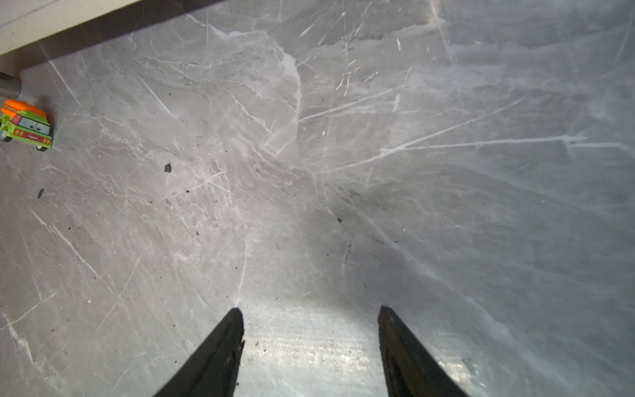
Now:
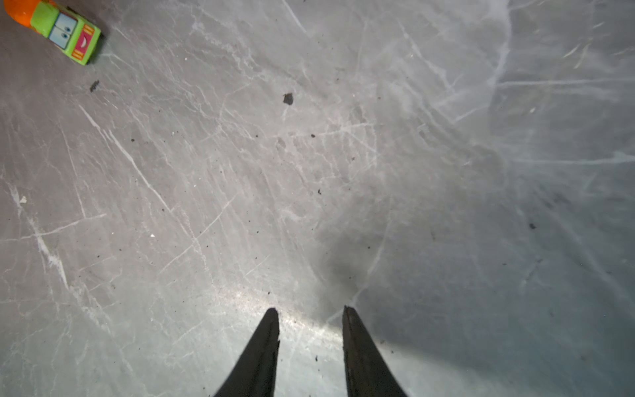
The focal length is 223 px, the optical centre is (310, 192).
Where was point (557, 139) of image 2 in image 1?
[343, 150]
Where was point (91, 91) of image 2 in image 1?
[39, 198]
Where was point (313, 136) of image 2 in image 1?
[187, 191]
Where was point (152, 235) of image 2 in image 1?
[89, 301]
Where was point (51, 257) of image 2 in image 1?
[19, 341]
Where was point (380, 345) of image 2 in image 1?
[255, 347]
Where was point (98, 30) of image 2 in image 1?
[41, 150]
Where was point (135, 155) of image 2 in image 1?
[72, 239]
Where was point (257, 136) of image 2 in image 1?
[151, 202]
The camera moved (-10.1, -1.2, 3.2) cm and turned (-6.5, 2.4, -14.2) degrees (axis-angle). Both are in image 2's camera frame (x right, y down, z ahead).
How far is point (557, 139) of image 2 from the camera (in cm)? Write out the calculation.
Same point in image 1: (343, 150)
Lens distortion: small
With the camera's turn undone = (343, 150) rotated by (6.5, -2.4, 14.2) degrees = (347, 132)
Disparity in x = 347 - 557 = -210 px
Pixels from centre = 347 - 310 = 37 px
Depth = (focal length * move right - pixels from centre * move ahead) / disparity = (223 * (-10.1) - 37 * 3.2) / (-210) = (-2252.3 - 118.4) / (-210) = -2370.7 / (-210) = 11.3 cm
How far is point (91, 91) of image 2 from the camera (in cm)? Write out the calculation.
Same point in image 1: (39, 198)
Lens distortion: small, but non-square pixels can throw off triangulation
Depth ≈ 18.0 cm
